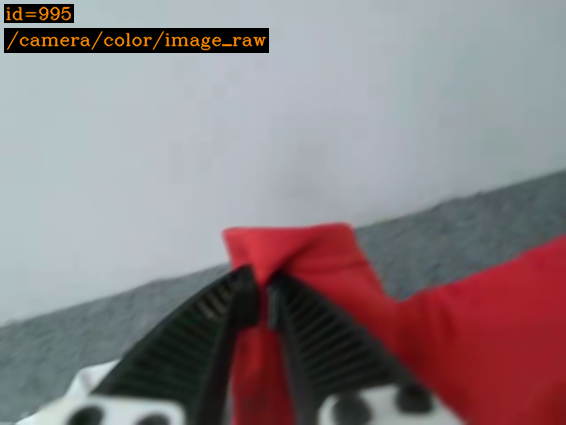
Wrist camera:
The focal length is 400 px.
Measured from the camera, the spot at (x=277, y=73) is four hundred twenty-seven millimetres away.
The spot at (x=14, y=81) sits three hundred eighty-seven millimetres from the camera.
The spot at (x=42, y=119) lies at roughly four hundred fourteen millimetres from the camera.
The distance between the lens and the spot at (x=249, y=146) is four hundred seventy-five millimetres.
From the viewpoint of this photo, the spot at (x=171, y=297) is five hundred fifteen millimetres away.
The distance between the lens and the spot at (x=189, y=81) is four hundred sixteen millimetres.
